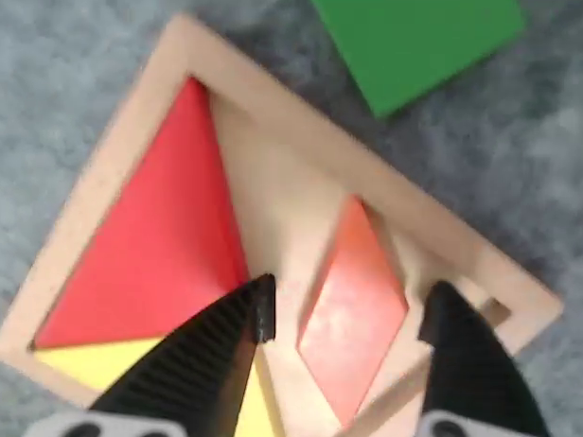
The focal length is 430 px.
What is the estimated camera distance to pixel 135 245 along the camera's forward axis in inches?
4.89

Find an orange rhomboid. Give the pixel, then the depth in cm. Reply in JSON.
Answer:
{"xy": [355, 320], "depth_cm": 12.3}

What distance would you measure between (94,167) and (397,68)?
3.21 inches

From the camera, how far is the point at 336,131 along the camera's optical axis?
104 mm

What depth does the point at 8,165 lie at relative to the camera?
5.19 inches

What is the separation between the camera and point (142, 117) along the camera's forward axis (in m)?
0.110

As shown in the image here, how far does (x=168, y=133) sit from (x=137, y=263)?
41 millimetres

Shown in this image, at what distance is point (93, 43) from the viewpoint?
0.374 ft

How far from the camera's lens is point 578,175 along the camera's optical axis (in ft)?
0.345

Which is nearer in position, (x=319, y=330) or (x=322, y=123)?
(x=322, y=123)

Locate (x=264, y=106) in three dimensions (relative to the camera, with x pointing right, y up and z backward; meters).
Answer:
(-0.007, 0.028, -0.105)

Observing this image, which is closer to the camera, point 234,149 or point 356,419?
point 234,149

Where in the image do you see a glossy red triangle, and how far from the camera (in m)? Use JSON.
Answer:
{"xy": [151, 240], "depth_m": 0.123}

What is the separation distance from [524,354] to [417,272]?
0.139ft

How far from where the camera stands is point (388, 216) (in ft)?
0.362

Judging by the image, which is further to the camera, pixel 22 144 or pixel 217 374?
pixel 22 144

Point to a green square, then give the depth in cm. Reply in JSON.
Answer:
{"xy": [415, 36], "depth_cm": 9.3}

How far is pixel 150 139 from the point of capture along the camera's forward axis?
11.1 cm

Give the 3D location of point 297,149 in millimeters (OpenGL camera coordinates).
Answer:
(2, 17, -108)
